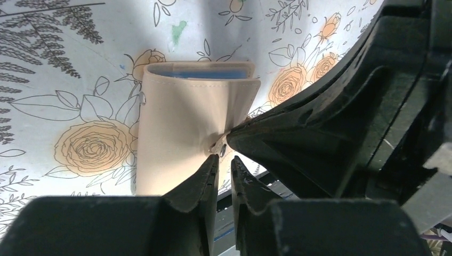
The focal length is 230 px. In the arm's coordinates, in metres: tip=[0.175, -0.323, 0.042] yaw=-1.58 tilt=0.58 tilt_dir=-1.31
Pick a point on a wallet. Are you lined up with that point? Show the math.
Wallet: pixel (198, 95)
Going straight down, the gripper lands at: (212, 145)
Gap right in the picture ≈ -0.007 m
Gap up in the picture ≈ 0.044 m
Picture right, in the arm's axes = (cos(yaw), sin(yaw)) = (cos(-1.58), sin(-1.58)) = (-0.009, -1.000)
Picture up, in the arm's axes = (-sin(yaw), cos(yaw)) = (1.000, -0.009)
Move = gap right × picture right + gap up × picture up = -0.007 × (-0.009, -1.000) + 0.044 × (1.000, -0.009) = (0.044, 0.007) m
New position = tip + move = (0.175, -0.323) + (0.044, 0.007) = (0.219, -0.316) m
Length of the move = √(0.044² + 0.007²) = 0.045 m
Lined up (within 0.02 m)? 0.045 ≥ 0.02, so no
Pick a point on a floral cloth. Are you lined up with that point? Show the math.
Floral cloth: pixel (79, 45)
Going straight down, the gripper lands at: (212, 145)
Gap right in the picture ≈ -0.053 m
Gap up in the picture ≈ 0.076 m
Picture right, in the arm's axes = (cos(yaw), sin(yaw)) = (cos(-1.58), sin(-1.58)) = (-0.009, -1.000)
Picture up, in the arm's axes = (-sin(yaw), cos(yaw)) = (1.000, -0.009)
Move = gap right × picture right + gap up × picture up = -0.053 × (-0.009, -1.000) + 0.076 × (1.000, -0.009) = (0.076, 0.052) m
New position = tip + move = (0.175, -0.323) + (0.076, 0.052) = (0.251, -0.271) m
Length of the move = √(0.076² + 0.052²) = 0.092 m
Lined up (within 0.02 m)? 0.092 ≥ 0.02, so no
